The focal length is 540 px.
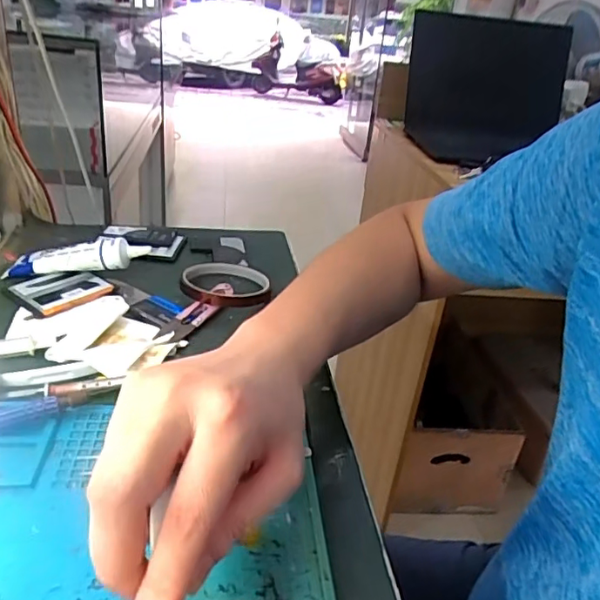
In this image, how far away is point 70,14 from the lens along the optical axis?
2211 millimetres

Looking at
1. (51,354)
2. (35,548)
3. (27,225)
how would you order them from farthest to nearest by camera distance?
(27,225) > (51,354) > (35,548)

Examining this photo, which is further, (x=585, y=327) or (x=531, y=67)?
(x=531, y=67)

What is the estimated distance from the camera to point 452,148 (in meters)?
1.10

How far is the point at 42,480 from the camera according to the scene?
307 millimetres

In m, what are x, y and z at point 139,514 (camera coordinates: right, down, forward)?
(-0.059, 0.079, 0.199)

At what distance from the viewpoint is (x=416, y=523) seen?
122.3cm

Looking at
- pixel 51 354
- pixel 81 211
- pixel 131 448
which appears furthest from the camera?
pixel 81 211

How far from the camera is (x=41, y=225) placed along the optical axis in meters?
0.60

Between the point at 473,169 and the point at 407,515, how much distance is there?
0.78 meters

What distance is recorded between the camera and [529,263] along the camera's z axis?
36.0 centimetres

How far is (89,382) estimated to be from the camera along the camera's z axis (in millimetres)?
373

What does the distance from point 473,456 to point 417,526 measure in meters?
0.21

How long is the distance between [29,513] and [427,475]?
1.02 m

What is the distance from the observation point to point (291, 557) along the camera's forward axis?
0.919 ft

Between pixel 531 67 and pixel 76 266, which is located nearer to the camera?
pixel 76 266

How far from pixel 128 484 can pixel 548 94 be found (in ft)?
3.93

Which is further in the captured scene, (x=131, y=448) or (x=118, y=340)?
(x=118, y=340)

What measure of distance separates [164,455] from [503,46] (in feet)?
3.79

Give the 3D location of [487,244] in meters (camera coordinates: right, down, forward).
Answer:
(0.130, -0.039, 0.374)

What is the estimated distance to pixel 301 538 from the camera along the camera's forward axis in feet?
0.95

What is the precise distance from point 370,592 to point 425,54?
100.4 centimetres

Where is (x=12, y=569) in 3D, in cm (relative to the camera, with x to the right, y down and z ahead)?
(-13.9, 13.0, 26.1)
